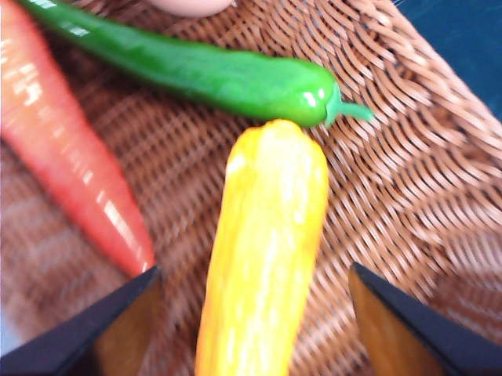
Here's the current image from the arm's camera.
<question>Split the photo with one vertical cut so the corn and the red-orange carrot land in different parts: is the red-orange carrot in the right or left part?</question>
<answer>left</answer>
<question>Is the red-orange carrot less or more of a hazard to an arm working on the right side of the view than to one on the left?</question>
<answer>less</answer>
